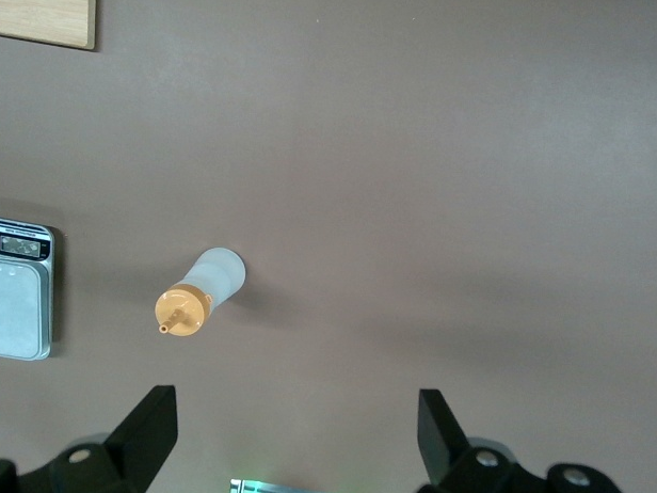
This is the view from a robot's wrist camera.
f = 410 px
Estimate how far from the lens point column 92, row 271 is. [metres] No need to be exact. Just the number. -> 0.59
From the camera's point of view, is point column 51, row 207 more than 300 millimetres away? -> Yes
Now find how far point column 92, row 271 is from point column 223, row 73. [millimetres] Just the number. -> 338
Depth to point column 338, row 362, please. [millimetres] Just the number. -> 615
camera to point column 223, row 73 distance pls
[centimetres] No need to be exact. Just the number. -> 53
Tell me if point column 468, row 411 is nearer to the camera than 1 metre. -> Yes
